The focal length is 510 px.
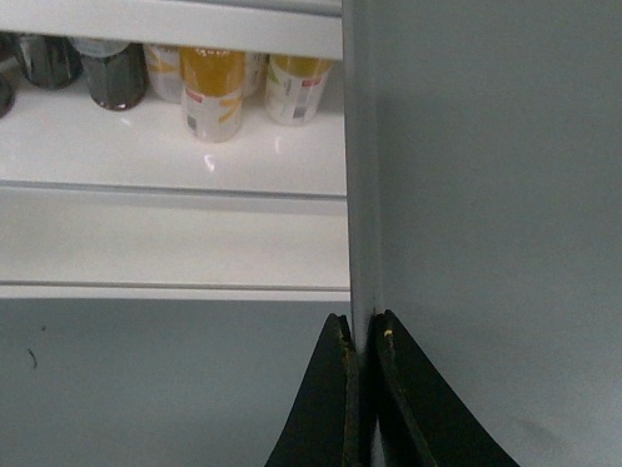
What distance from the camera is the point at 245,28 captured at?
11.46 inches

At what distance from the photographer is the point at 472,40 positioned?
0.408 feet

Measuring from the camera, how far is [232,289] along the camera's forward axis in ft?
2.598

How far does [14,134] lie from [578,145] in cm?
57.7

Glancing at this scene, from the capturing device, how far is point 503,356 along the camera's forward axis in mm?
107

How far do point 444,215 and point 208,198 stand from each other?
0.474 meters

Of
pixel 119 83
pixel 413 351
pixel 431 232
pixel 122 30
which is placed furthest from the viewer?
pixel 119 83

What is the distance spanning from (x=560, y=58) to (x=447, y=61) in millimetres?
31

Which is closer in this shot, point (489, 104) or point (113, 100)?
point (489, 104)

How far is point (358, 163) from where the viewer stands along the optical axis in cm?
10.9

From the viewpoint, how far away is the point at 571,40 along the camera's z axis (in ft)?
0.421

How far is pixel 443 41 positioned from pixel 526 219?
0.157ft

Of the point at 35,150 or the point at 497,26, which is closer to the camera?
the point at 497,26

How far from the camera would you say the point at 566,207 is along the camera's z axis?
0.380ft

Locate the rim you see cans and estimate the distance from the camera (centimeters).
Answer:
(213, 88), 47.4 centimeters

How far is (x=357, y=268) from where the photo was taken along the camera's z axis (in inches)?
3.60

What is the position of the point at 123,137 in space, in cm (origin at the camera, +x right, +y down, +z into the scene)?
(-20.9, -10.8, 56.0)

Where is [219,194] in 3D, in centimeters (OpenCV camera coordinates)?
(-10.1, -4.4, 56.2)
